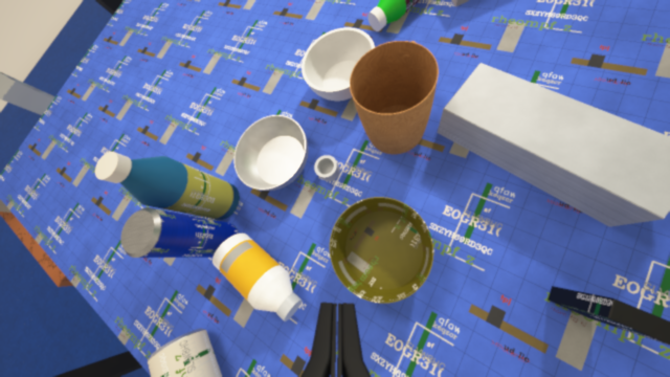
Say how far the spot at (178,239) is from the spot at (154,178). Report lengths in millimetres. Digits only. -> 73
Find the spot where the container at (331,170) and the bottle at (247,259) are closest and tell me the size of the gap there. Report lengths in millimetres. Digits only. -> 127
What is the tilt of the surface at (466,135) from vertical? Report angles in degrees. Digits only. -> 0
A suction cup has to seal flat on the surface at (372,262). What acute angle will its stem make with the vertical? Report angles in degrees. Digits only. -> 0
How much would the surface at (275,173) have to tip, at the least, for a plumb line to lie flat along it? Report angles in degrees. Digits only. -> 90
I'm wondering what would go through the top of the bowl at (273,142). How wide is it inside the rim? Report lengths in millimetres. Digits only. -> 114
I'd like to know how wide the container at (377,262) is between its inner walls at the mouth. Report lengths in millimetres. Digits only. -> 107
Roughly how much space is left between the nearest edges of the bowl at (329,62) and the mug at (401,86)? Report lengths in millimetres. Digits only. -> 26
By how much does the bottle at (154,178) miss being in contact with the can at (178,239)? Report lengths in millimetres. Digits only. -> 7
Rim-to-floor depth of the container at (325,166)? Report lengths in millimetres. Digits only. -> 17
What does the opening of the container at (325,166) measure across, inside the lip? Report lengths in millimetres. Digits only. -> 24
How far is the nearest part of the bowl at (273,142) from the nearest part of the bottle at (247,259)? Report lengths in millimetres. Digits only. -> 65
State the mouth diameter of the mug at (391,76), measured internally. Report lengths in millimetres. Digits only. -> 87
